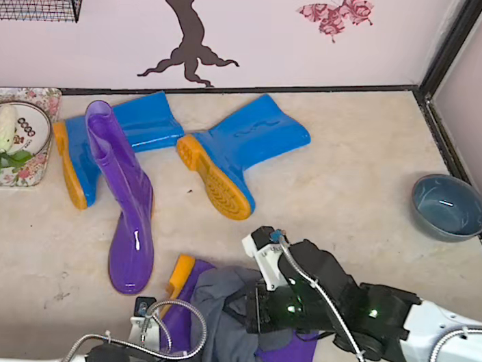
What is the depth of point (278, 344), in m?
0.784
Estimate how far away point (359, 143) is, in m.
1.132
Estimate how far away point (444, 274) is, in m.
0.935
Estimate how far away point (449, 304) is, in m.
0.898
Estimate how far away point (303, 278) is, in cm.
59.4
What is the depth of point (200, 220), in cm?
99.9
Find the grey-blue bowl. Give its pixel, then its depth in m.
(445, 208), 1.005 m
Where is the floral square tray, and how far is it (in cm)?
(3, 137), 108.3 cm
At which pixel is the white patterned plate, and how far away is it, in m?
(33, 130), 1.139 m
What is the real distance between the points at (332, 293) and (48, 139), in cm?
71.6
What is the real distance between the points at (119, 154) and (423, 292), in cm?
61.8
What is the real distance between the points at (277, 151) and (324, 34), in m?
0.313
